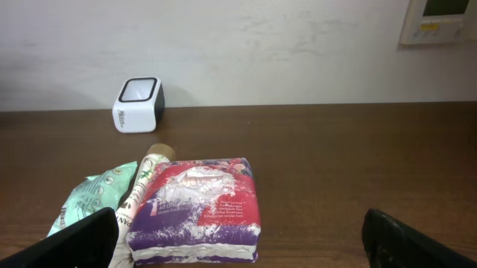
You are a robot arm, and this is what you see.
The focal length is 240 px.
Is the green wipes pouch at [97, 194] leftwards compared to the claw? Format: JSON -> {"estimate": true}
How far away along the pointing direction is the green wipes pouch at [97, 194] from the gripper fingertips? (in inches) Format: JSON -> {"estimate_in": 6.4}
